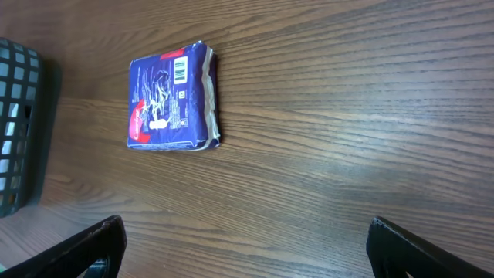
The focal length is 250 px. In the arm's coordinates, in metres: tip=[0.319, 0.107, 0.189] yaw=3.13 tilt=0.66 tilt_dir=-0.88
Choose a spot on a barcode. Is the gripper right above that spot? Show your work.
Barcode: at (181, 61)
Spot straight below the gripper: (326, 180)
Error right in the image ≈ -0.161 m
Error up in the image ≈ 0.139 m
Image right, in the arm's axes = (cos(yaw), sin(yaw)) = (cos(3.13), sin(3.13)) = (-1.000, 0.012)
Image up, in the arm's axes = (-sin(yaw), cos(yaw)) = (-0.012, -1.000)
Move = error right × image right + error up × image up = -0.161 × (-1.000, 0.012) + 0.139 × (-0.012, -1.000) = (0.159, -0.141) m
New position = tip + move = (0.319, 0.107) + (0.159, -0.141) = (0.478, -0.034) m
Length of the move = √(0.159² + (-0.141)²) = 0.213 m
Lined up (within 0.02 m)? 0.213 ≥ 0.02, so no
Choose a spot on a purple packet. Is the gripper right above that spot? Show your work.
Purple packet: at (172, 77)
Spot straight below the gripper: (326, 180)
Error right in the image ≈ -0.171 m
Error up in the image ≈ 0.121 m
Image right, in the arm's axes = (cos(yaw), sin(yaw)) = (cos(3.13), sin(3.13)) = (-1.000, 0.012)
Image up, in the arm's axes = (-sin(yaw), cos(yaw)) = (-0.012, -1.000)
Move = error right × image right + error up × image up = -0.171 × (-1.000, 0.012) + 0.121 × (-0.012, -1.000) = (0.170, -0.123) m
New position = tip + move = (0.319, 0.107) + (0.170, -0.123) = (0.489, -0.016) m
Length of the move = √(0.170² + (-0.123)²) = 0.210 m
Lined up (within 0.02 m)? 0.210 ≥ 0.02, so no
